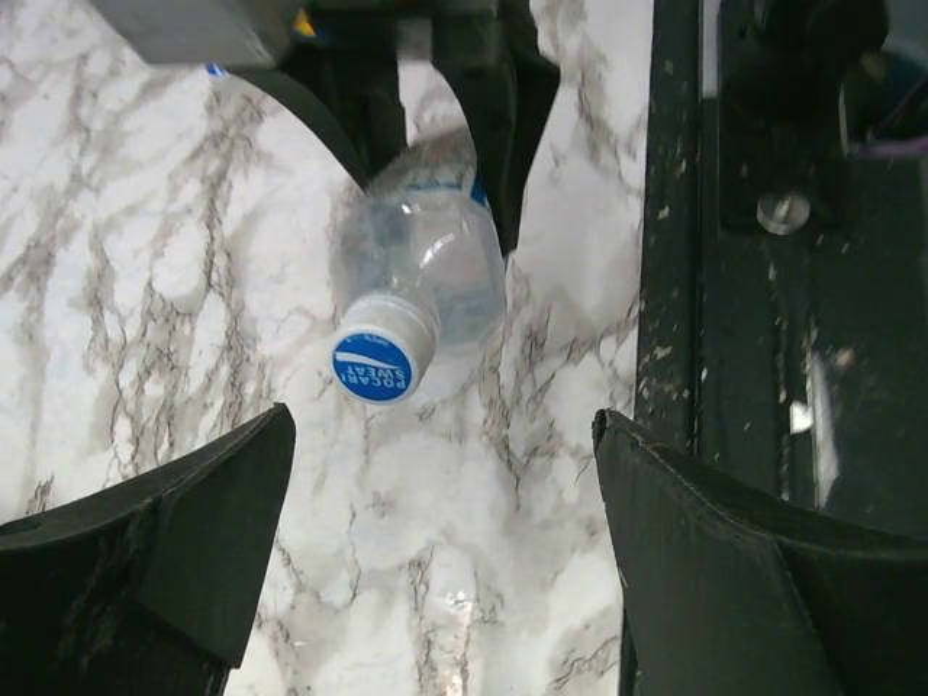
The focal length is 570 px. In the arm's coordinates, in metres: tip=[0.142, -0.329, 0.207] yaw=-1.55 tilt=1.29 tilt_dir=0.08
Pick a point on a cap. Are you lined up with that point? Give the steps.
Cap: pixel (384, 337)
Where the gripper would land, going straight down: (522, 518)
Offset right in the image ~ -0.018 m
Offset up in the image ~ 0.029 m
Image right, in the arm's axes = (cos(yaw), sin(yaw)) = (cos(-1.55), sin(-1.55)) = (0.021, -1.000)
Image up, in the arm's axes = (-sin(yaw), cos(yaw)) = (1.000, 0.021)
Move = offset right * image right + offset up * image up = -0.018 * (0.021, -1.000) + 0.029 * (1.000, 0.021) = (0.029, 0.019) m
Target = tip + move = (0.142, -0.329) + (0.029, 0.019) = (0.171, -0.310) m
Distance to move = sqrt(0.029**2 + 0.019**2) = 0.035 m
Lined up (within 0.02 m)? 0.035 >= 0.02, so no
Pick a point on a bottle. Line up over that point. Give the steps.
Bottle: pixel (416, 267)
Where the gripper would land, going straight down: (522, 518)
Offset right in the image ~ -0.014 m
Offset up in the image ~ 0.059 m
Image right, in the arm's axes = (cos(yaw), sin(yaw)) = (cos(-1.55), sin(-1.55)) = (0.021, -1.000)
Image up, in the arm's axes = (-sin(yaw), cos(yaw)) = (1.000, 0.021)
Move = offset right * image right + offset up * image up = -0.014 * (0.021, -1.000) + 0.059 * (1.000, 0.021) = (0.059, 0.015) m
Target = tip + move = (0.142, -0.329) + (0.059, 0.015) = (0.201, -0.314) m
Distance to move = sqrt(0.059**2 + 0.015**2) = 0.061 m
Lined up before the move (within 0.02 m)? 0.061 >= 0.02, so no
